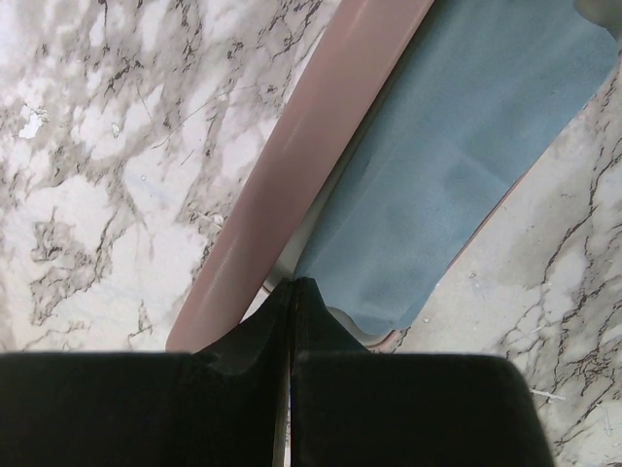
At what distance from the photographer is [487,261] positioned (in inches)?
6.55

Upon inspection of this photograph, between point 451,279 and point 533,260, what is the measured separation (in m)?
0.035

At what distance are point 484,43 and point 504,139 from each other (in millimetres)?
35

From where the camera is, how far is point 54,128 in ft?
0.582

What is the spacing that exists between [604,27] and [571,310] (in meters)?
0.112

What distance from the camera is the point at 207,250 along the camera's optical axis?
0.186 meters

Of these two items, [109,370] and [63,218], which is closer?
[109,370]

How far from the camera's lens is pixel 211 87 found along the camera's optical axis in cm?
16.1

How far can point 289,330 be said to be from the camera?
0.098 meters

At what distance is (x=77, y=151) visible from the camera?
0.179 metres

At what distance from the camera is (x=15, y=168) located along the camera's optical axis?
187 mm

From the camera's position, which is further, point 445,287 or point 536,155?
point 445,287

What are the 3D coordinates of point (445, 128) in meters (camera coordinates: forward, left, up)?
(0.139, -0.048, 0.040)

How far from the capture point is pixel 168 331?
0.671 feet

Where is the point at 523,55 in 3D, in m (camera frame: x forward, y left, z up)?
(0.132, -0.073, 0.064)

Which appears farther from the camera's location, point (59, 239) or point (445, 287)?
point (59, 239)

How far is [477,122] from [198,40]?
0.116 metres
